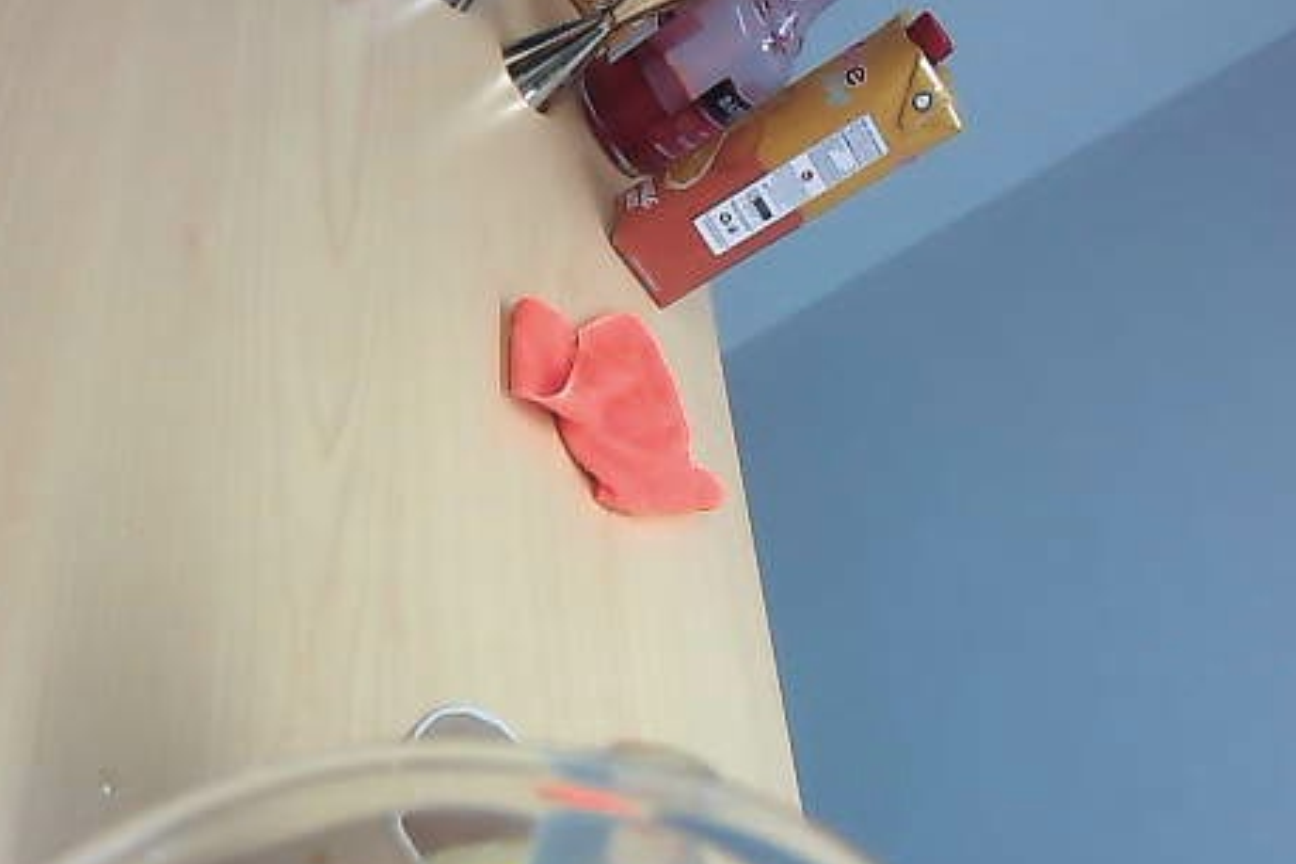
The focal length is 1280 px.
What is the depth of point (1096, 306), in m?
2.129
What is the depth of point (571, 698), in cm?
60.0
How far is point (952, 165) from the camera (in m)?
2.337
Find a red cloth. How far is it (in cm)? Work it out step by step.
Location: (600, 376)
Edge pixels: (558, 311), (648, 512)
Size in the image = √((648 − 558)² + (512 − 311)²) = 220 px
Actual size ≈ 12.4 cm
Depth = focal length × actual size ÷ size in the image = 1280 × 12.4 ÷ 220 = 72.1 cm
